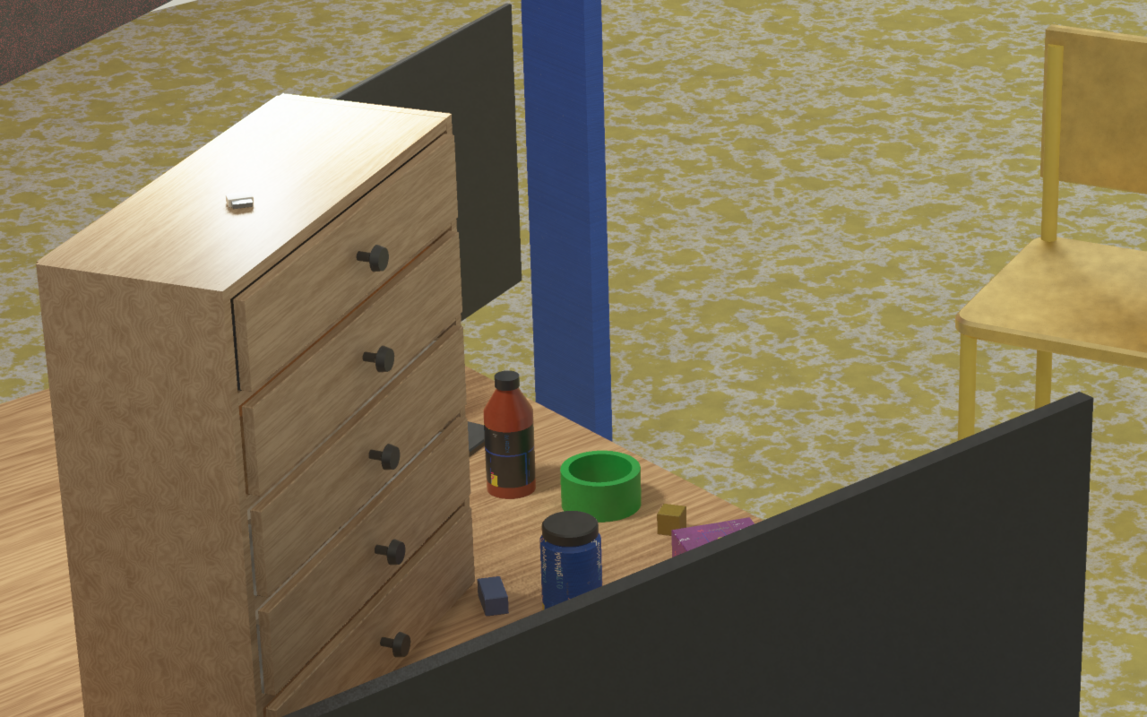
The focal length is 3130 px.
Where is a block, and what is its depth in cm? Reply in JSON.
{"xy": [670, 519], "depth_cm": 365.8}
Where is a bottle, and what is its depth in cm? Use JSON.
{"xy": [509, 440], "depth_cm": 373.4}
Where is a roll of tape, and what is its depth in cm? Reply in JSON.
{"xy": [601, 485], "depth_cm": 368.6}
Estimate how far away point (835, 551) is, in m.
3.031
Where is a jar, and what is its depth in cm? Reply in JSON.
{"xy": [569, 557], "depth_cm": 341.8}
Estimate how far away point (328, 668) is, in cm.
321.9
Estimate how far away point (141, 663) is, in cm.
313.9
